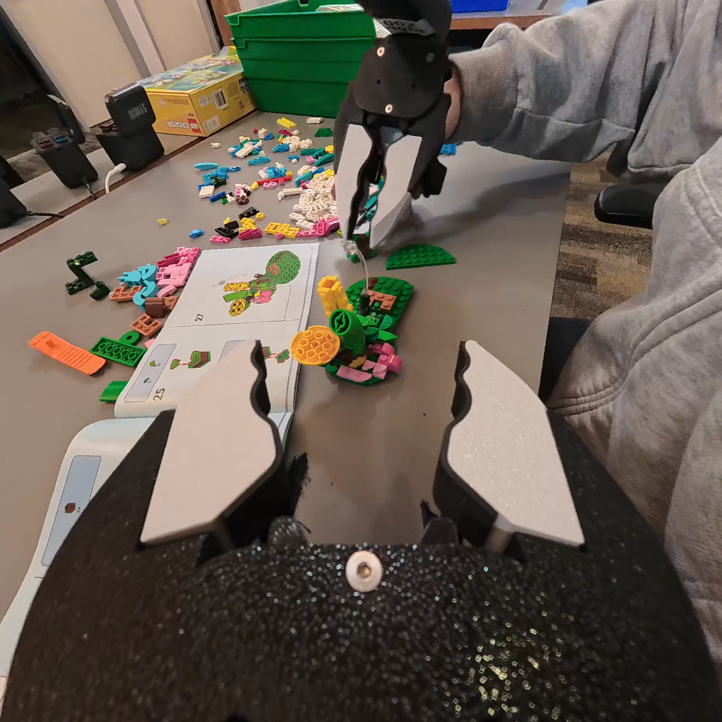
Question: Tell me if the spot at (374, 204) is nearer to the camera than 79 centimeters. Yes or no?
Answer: Yes.

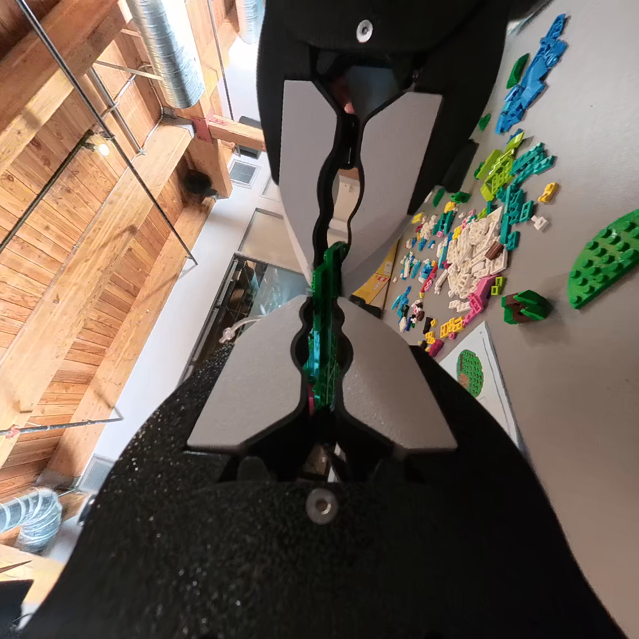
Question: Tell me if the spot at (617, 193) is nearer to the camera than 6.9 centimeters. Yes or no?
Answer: No.

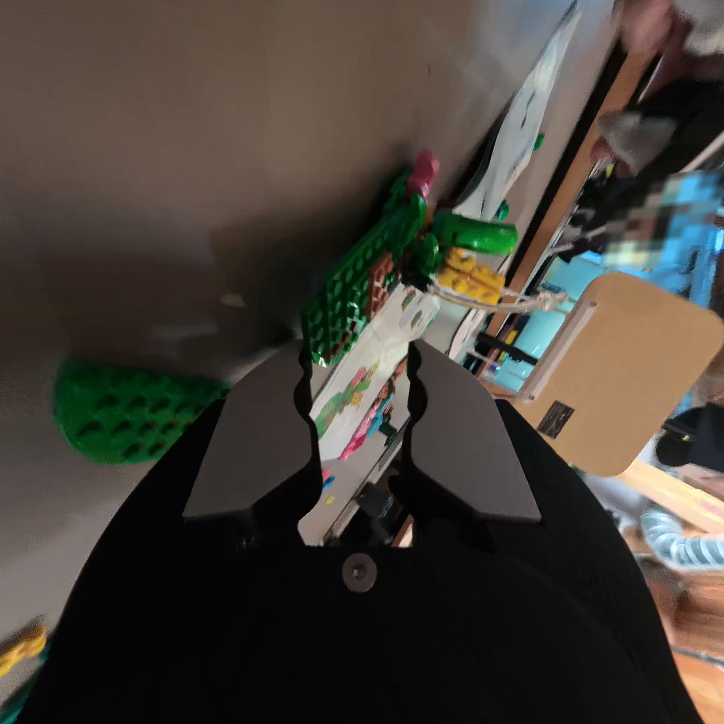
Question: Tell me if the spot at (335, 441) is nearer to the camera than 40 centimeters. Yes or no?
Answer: Yes.

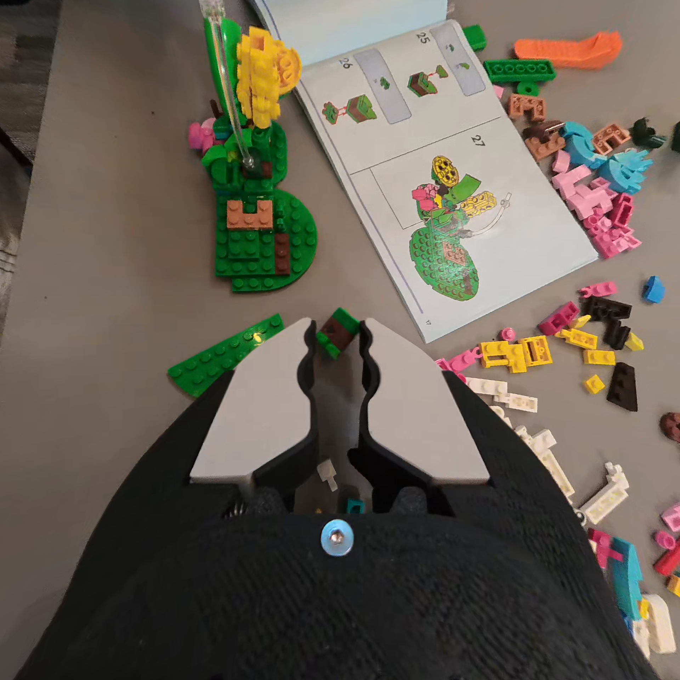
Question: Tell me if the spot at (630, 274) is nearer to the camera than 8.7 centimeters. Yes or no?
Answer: No.

